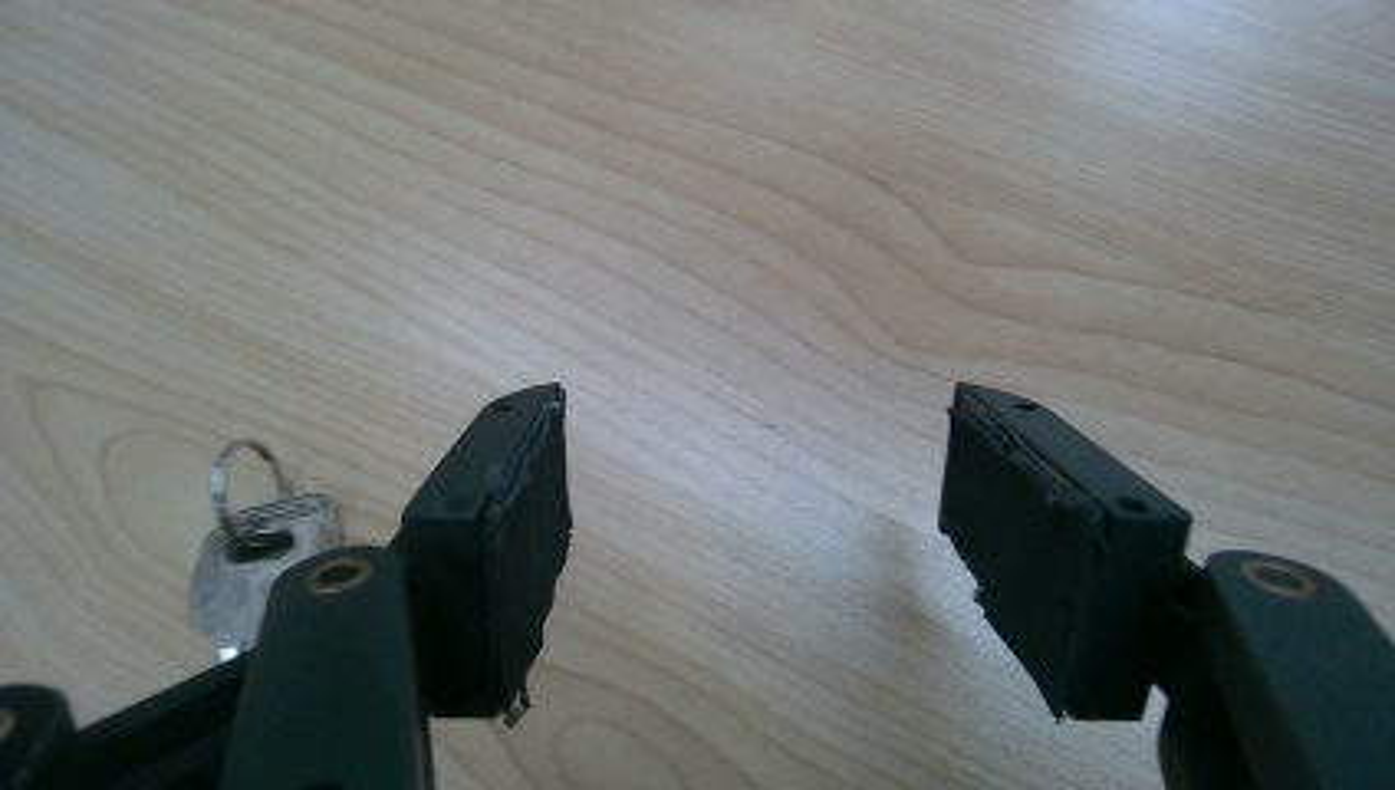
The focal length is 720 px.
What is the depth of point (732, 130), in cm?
17.4
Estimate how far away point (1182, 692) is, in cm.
6.7
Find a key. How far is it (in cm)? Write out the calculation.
Location: (284, 531)
Edge pixels: (189, 606), (288, 488)
Span in the image = √((288 − 189)² + (606 − 488)²) = 154 px
Physical span ≈ 2.7 cm
Depth = focal length × physical span ÷ span in the image = 720 × 2.7 ÷ 154 = 12.6 cm
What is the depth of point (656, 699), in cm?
12.4
